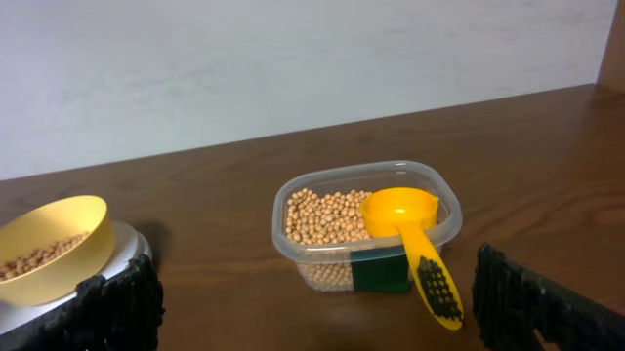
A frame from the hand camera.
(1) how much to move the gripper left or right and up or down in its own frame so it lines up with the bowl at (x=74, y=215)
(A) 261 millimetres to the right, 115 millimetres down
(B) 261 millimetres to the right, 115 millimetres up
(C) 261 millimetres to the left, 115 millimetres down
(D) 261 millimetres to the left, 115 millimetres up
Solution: (C)
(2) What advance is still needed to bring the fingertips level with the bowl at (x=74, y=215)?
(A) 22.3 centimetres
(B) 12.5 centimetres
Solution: (A)
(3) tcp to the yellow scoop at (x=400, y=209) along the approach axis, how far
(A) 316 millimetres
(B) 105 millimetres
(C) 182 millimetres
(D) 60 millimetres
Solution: (C)
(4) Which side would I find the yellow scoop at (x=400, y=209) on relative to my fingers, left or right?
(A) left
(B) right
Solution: (B)
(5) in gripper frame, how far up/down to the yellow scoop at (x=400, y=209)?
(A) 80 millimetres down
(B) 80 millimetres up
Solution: (A)
